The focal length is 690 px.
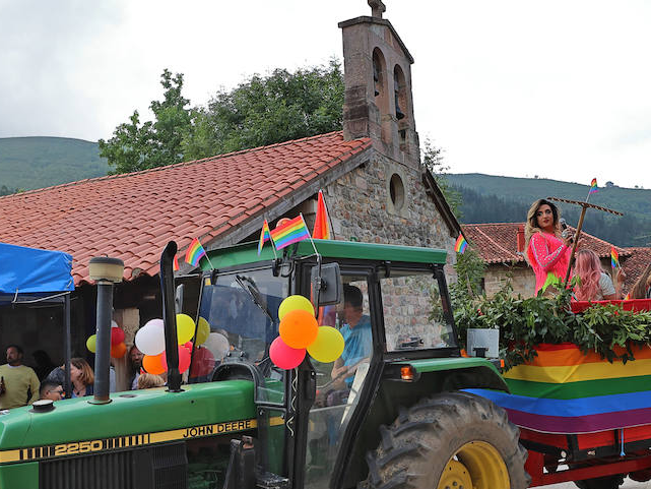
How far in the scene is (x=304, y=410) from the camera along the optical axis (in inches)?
152

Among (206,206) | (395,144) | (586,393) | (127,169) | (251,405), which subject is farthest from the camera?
(127,169)

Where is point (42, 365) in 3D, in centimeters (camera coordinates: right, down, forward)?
(-395, 170, 986)

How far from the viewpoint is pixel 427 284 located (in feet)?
15.4

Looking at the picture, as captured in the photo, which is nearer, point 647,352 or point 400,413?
point 400,413

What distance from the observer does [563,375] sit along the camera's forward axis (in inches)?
195

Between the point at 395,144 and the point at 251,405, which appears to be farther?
the point at 395,144

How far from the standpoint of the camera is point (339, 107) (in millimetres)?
21480

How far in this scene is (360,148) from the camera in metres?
11.8

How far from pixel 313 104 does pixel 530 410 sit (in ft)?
60.2

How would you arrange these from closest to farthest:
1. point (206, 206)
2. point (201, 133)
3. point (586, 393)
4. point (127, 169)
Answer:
point (586, 393)
point (206, 206)
point (201, 133)
point (127, 169)

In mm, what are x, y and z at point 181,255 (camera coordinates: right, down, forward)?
(-1752, 143, 8581)

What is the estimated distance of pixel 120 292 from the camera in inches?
355

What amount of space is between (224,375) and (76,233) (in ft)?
24.4

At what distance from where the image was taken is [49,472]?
3376 mm

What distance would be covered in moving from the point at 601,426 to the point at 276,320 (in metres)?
2.62

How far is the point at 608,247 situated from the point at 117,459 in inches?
738

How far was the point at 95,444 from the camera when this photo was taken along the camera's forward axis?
3.50 meters

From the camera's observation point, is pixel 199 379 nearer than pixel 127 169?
Yes

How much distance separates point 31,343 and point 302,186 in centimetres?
456

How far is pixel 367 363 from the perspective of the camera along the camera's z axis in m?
4.19

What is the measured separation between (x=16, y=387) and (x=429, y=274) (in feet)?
17.5

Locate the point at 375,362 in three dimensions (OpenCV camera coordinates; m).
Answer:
(0.31, 0.72, 4.20)
